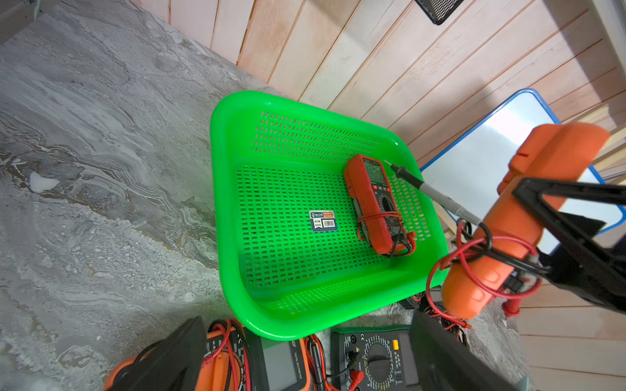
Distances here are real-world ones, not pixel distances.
Now find how far point x=196, y=322 is from point x=507, y=79.
=> approx 57.7 centimetres
How far back from point x=329, y=124 is point x=507, y=79 along the optical axis?
=> Point x=507, y=79 sits 7.5 centimetres further back.
Point x=331, y=108 vs point x=483, y=369, which is nearer the lens?
=> Point x=483, y=369 is closer to the camera.
Which is closer: point x=452, y=315, point x=196, y=322?
=> Pretty sure it's point x=196, y=322.
What's the distance to point x=307, y=72 from the camera position?
=> I'd estimate 42.1 centimetres.
